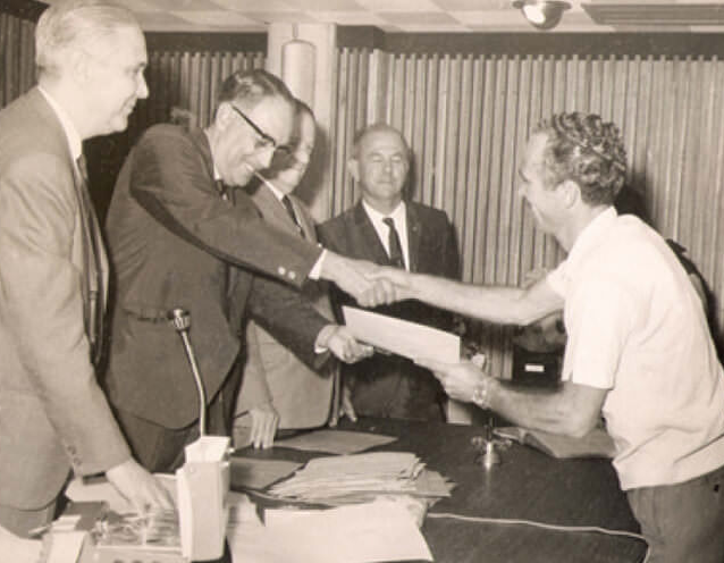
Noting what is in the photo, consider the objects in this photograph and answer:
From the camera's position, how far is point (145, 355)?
270 cm

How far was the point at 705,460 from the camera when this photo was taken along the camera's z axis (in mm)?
2291

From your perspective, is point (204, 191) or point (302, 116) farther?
point (302, 116)

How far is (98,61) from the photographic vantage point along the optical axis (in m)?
2.10

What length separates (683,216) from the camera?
6.09 m

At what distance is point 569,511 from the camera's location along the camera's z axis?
2339 mm

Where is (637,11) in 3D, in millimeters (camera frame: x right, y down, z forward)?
(1427, -1397, 5146)

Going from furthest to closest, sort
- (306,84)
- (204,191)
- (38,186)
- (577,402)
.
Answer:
(306,84) > (204,191) > (577,402) > (38,186)

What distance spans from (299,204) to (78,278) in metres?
2.12

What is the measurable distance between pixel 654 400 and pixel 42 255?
1.37 m

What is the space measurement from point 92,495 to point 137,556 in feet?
1.22

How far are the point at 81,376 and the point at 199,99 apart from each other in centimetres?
514

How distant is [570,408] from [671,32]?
4324mm

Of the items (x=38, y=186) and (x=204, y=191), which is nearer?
(x=38, y=186)

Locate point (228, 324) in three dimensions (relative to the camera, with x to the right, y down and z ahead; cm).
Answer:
(-39, 12, 288)

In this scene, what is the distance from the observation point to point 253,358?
3187 millimetres

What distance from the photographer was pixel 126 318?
272 cm

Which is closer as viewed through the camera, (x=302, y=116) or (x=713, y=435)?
(x=713, y=435)

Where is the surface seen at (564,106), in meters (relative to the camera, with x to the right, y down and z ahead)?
(1.27, -1.10, 6.23)

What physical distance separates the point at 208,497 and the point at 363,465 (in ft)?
2.95

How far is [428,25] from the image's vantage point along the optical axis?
597 centimetres

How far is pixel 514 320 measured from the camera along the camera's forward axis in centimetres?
324

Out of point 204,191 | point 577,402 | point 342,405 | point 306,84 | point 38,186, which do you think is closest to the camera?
point 38,186
